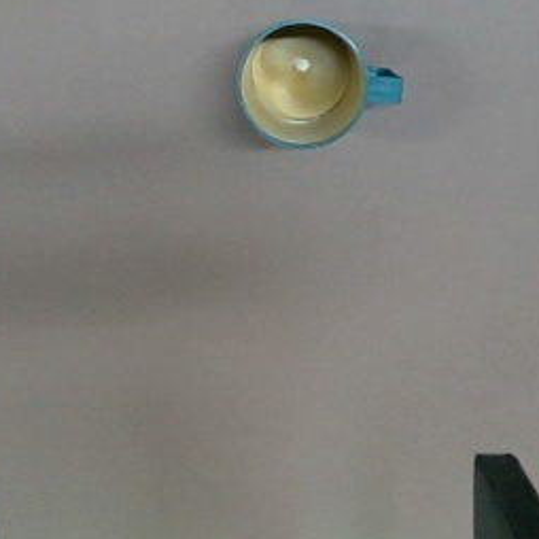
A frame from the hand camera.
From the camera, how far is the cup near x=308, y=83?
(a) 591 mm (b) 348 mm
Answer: a
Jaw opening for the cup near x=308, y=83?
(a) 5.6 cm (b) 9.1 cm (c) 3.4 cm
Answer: b
